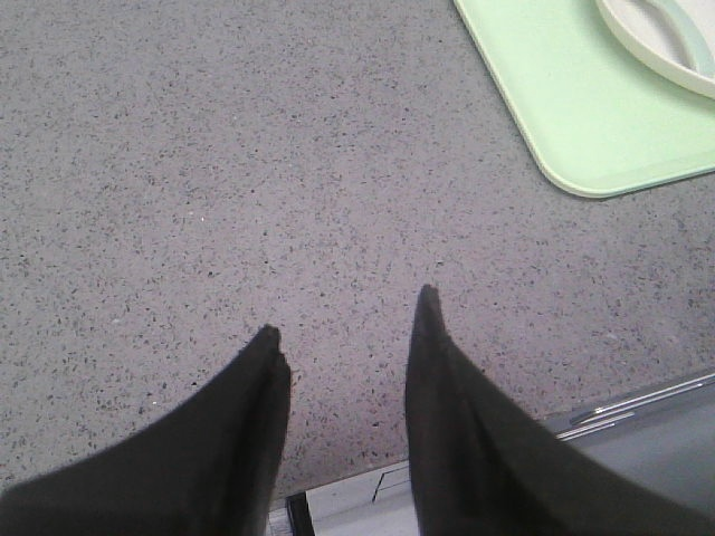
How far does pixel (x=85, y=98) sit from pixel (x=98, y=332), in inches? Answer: approximately 7.0 in
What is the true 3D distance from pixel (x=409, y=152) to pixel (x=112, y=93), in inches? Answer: approximately 8.4 in
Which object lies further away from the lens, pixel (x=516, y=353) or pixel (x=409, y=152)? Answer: pixel (x=409, y=152)
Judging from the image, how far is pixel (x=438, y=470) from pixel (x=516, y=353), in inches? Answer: approximately 8.4 in
